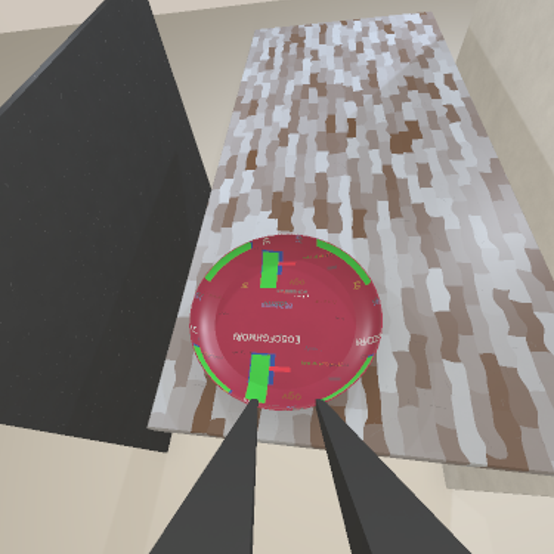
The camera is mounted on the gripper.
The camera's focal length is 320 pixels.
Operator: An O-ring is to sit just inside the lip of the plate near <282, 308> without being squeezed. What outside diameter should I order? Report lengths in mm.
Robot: 266
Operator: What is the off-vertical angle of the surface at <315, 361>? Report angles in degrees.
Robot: 90
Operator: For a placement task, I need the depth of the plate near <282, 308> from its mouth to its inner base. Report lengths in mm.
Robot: 28
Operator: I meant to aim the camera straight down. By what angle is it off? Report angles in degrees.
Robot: 32
